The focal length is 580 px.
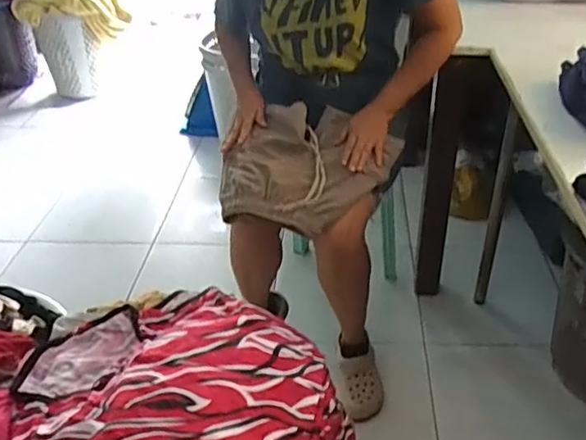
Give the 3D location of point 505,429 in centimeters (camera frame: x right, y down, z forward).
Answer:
(43.3, 42.7, 115.4)

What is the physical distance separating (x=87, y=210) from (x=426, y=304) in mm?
1182

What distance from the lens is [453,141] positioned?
1.294m

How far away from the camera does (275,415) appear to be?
2.319ft

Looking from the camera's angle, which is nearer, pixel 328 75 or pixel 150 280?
pixel 328 75

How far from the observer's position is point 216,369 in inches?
29.04

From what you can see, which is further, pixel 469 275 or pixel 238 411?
pixel 469 275

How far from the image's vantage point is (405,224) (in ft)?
5.867

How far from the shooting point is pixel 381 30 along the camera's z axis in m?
1.091

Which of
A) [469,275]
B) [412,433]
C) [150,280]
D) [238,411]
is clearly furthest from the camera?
[150,280]

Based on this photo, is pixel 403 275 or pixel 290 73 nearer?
pixel 290 73

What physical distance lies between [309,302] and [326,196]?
2.394 feet

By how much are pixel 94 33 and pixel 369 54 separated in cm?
189.0

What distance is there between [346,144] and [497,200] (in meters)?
0.455

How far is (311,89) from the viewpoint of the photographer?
3.824 feet

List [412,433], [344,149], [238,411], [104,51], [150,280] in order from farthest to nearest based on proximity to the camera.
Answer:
[104,51] → [150,280] → [412,433] → [344,149] → [238,411]

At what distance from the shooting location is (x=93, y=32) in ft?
8.612

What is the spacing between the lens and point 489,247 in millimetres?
1414

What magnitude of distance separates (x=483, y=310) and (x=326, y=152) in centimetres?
73.8

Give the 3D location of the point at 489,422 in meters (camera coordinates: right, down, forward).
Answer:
(0.404, 0.415, 1.164)

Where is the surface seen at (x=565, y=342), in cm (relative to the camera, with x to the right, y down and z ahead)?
(62.6, 28.1, 128.9)

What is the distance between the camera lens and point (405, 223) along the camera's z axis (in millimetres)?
1791

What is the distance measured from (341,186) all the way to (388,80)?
25.6cm
